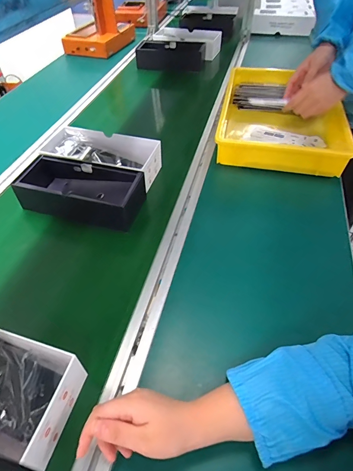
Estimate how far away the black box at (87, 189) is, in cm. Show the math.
Edge pixels: (13, 182), (143, 203)
Actual span ≈ 28.2 cm
Span in pixels = √((143 - 13)² + (203 - 182)²) = 132 px
Focal length ≈ 300 px
Depth = focal length · actual span / span in pixels = 300 · 28.2 / 132 = 64.1 cm
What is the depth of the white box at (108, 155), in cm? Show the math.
Edge pixels: (58, 132), (160, 169)
Actual span ≈ 26.1 cm
Span in pixels = √((160 - 58)² + (169 - 132)²) = 109 px
Depth = focal length · actual span / span in pixels = 300 · 26.1 / 109 = 71.8 cm
